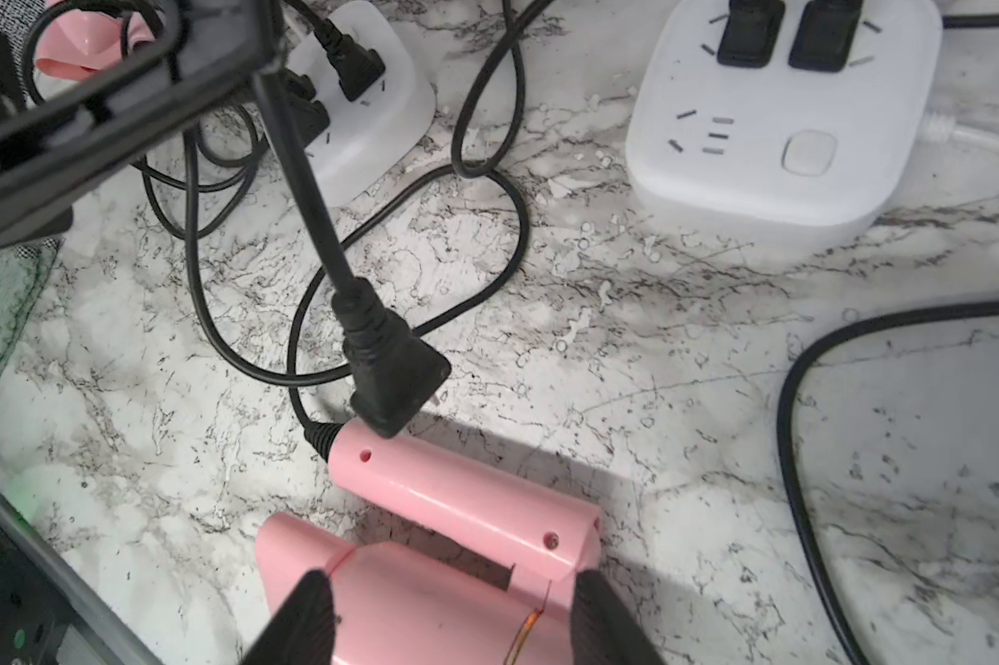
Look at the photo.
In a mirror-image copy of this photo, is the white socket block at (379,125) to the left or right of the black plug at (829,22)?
right
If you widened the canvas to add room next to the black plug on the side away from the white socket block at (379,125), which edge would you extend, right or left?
right
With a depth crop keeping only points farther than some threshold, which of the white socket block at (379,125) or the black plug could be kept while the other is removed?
the white socket block
